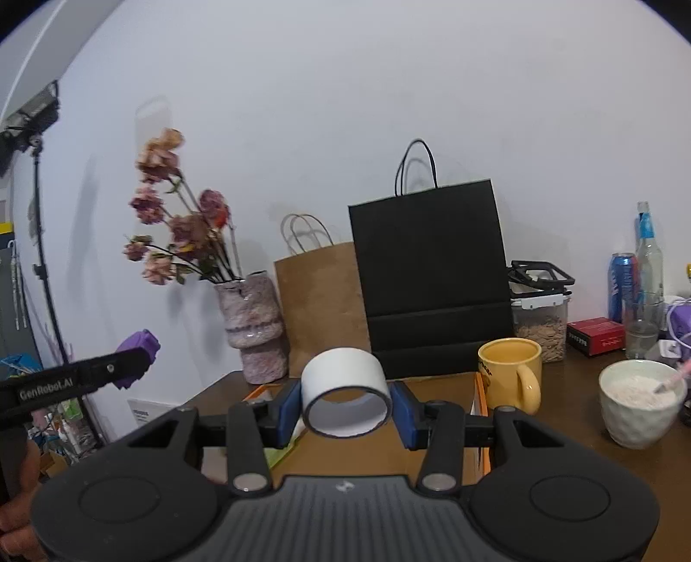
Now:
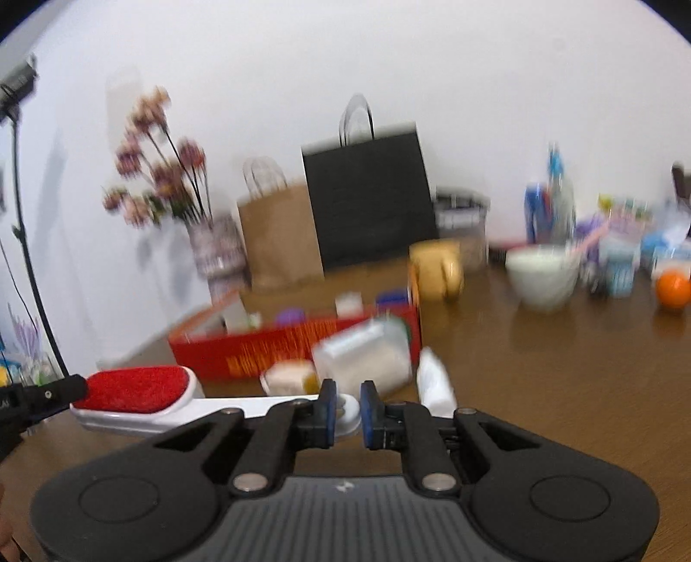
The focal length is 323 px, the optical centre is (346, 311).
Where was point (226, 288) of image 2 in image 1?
[260, 360]
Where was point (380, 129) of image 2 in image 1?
[445, 179]
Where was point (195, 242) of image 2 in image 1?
[224, 306]
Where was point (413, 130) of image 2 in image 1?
[486, 185]
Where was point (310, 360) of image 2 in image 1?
hidden
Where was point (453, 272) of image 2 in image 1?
[532, 391]
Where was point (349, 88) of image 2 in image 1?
[405, 125]
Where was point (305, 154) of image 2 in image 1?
[352, 206]
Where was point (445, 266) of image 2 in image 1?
[522, 385]
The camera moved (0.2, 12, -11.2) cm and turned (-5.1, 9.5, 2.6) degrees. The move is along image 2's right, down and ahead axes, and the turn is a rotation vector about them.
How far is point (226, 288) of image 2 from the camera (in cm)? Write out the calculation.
Match in image 1: (260, 360)
Lens distortion: too large to triangulate
Depth ≈ 77.5 cm
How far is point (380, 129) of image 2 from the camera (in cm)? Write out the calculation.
Match in image 1: (445, 179)
Lens distortion: too large to triangulate
Depth ≈ 68.1 cm
